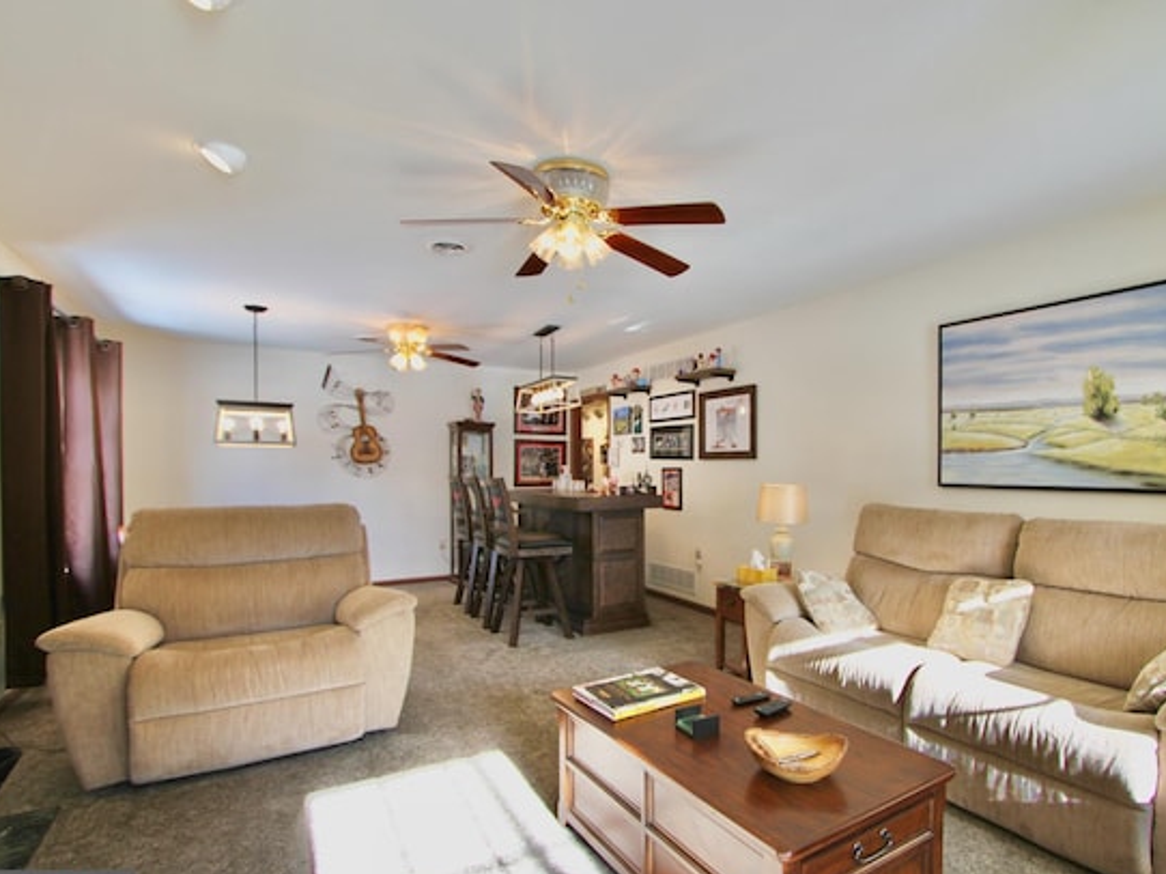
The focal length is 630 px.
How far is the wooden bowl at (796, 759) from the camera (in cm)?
167.0
